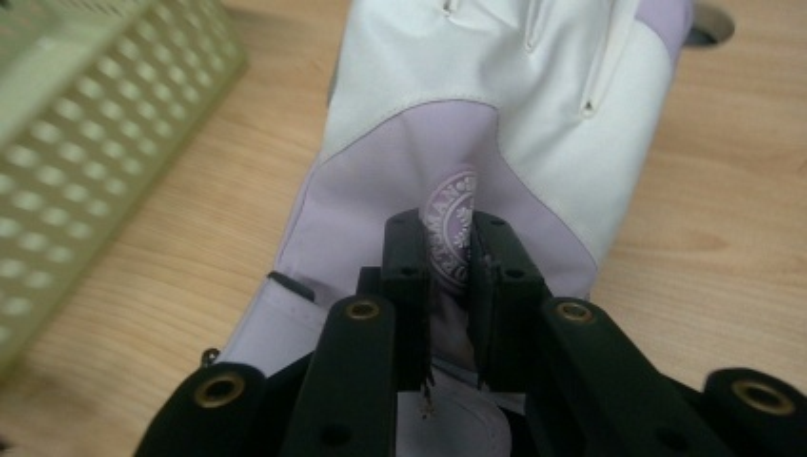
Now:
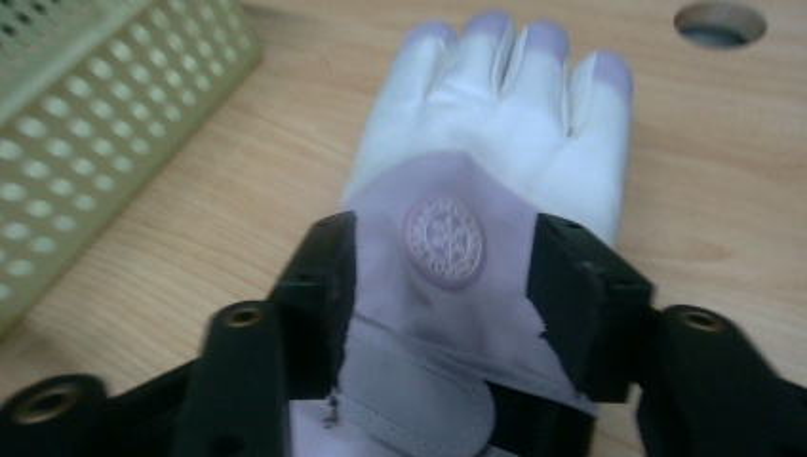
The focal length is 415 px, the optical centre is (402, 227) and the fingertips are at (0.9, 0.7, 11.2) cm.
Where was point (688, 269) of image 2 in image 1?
[690, 259]
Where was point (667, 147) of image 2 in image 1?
[659, 144]
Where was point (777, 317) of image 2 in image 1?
[771, 298]
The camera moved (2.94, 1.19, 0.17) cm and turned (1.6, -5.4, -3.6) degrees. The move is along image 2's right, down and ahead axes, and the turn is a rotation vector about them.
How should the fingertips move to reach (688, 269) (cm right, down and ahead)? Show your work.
In image 1: (690, 259)
Lens distortion: small
Without the rotation = (690, 259) rotated by (-1.6, 5.4, 3.6) degrees = (750, 294)
Shift in x = 750 − 688 = 62 px
Pixels from centre = 750 − 402 = 348 px
Depth = (focal length × move right − pixels from centre × move ahead) ÷ shift = (415 × 2.94 − 348 × 0.17) ÷ 62 = (1220.1 − 59.16) ÷ 62 = 1160.94 ÷ 62 = 18.7 cm
Right of the camera = (x − centre x) × depth ÷ focal length = (688 − 402) × 18.7 ÷ 415 = 12.9 cm
Down from the camera = (y − centre y) × depth ÷ focal length = (269 − 227) × 18.7 ÷ 415 = 1.9 cm
From the fingertips = (right, down, depth) − fingertips = (12.9, 1.9, 18.7) − (0.9, 0.7, 11.2) = (12.0, 1.2, 7.5) cm
Is that point where the fingertips would close? no
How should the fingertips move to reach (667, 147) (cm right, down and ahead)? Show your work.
In image 1: (659, 144)
Lens distortion: small
Without the rotation = (659, 144) rotated by (-1.6, 5.4, 3.6) degrees = (720, 169)
Shift in x = 720 − 667 = 53 px
Pixels from centre = 720 − 402 = 318 px
Depth = (focal length × move right − pixels from centre × move ahead) ÷ shift = (415 × 2.94 − 318 × 0.17) ÷ 53 = (1220.1 − 54.06) ÷ 53 = 1166.04 ÷ 53 = 22.0 cm
Right of the camera = (x − centre x) × depth ÷ focal length = (667 − 402) × 22.0 ÷ 415 = 14.0 cm
Down from the camera = (y − centre y) × depth ÷ focal length = (147 − 227) × 22.0 ÷ 415 = -4.2 cm
From the fingertips = (right, down, depth) − fingertips = (14.0, -4.2, 22.0) − (0.9, 0.7, 11.2) = (13.1, -4.9, 10.8) cm
Is that point where the fingertips would close? no
